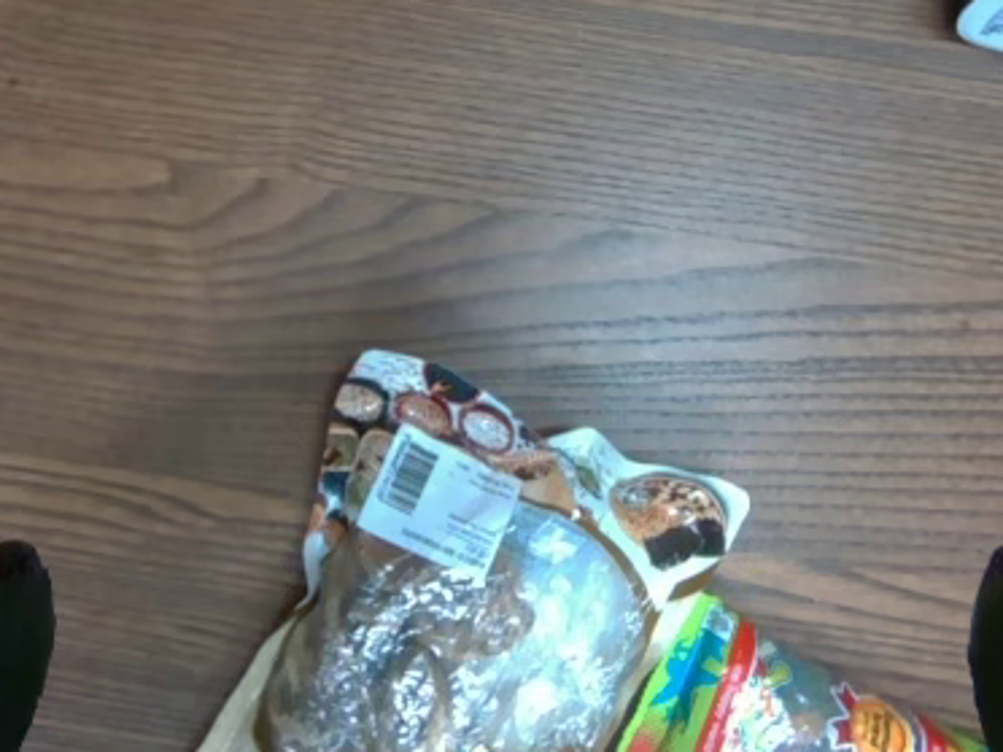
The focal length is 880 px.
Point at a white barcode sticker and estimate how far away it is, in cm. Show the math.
Position in the image: (438, 508)
Opposite edges: (377, 474), (502, 531)
Span in pixels = √((502 - 377)² + (531 - 474)²) = 137 px
True span ≈ 4.8 cm
Depth = focal length × true span / span in pixels = 880 × 4.8 / 137 = 30.8 cm
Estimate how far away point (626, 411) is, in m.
0.345
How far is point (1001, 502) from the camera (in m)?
0.343
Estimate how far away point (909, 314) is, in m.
0.350
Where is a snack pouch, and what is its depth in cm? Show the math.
Position in the image: (516, 551)
Opposite edges: (306, 563), (632, 692)
Span in pixels = √((632 - 306)² + (692 - 563)²) = 351 px
True span ≈ 12.5 cm
Depth = focal length × true span / span in pixels = 880 × 12.5 / 351 = 31.3 cm
